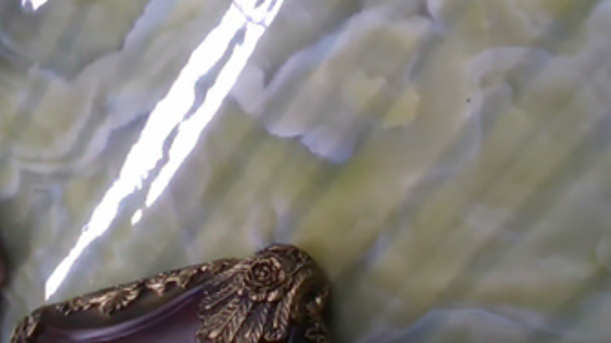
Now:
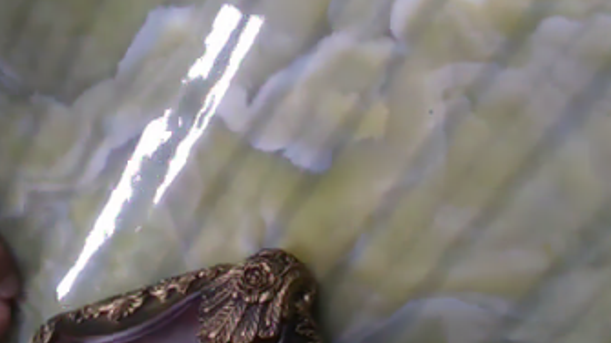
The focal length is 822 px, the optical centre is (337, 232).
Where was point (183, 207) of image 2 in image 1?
[188, 195]
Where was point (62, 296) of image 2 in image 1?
[53, 288]
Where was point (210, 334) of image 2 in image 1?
[211, 334]
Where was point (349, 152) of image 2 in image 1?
[373, 141]
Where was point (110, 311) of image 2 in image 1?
[102, 303]
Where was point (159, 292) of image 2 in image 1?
[157, 286]
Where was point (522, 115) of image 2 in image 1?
[571, 107]
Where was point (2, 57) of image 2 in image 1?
[1, 25]
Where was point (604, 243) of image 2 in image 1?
out of view
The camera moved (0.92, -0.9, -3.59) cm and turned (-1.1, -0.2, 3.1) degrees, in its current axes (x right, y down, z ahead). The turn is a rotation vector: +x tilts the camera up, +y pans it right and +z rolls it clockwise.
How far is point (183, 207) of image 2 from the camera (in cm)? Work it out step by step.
Same point in image 1: (188, 195)
Lens distortion: small
Corrected for the turn = (188, 195) rotated by (1.1, 0.2, -3.1) degrees = (189, 187)
Disparity in y = 187 - 207 = -20 px
Pixels from centre = 187 - 232 = -45 px
Depth = (focal length · move down - pixels from centre · move ahead) / disparity = (822 · (-0.9) - (-45) · (-3.59)) / (-20) = (-739.8 - 161.55) / (-20) = -901.35 / (-20) = 45.1 cm
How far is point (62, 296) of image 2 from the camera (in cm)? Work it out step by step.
Same point in image 1: (53, 288)
Lens distortion: small
Corrected for the turn = (53, 288) rotated by (1.1, 0.2, -3.1) degrees = (60, 287)
Disparity in y = 287 - 296 = -9 px, too small to triangulate
Depth ≈ 50.6 cm
